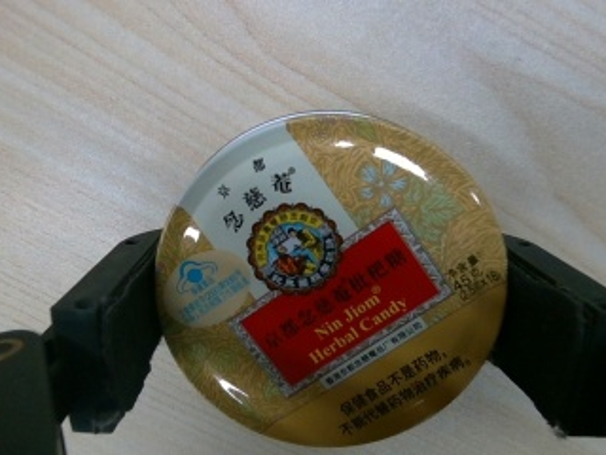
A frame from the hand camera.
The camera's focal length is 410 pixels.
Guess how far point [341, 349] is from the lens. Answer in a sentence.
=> I'd estimate 74 mm.
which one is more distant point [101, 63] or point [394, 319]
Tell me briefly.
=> Point [101, 63].
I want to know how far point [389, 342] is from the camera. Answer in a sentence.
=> I'd say 74 mm.
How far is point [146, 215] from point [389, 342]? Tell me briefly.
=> Looks like 66 mm.
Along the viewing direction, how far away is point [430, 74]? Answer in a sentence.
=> It's roughly 95 mm from the lens.
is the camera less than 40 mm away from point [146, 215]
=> Nope
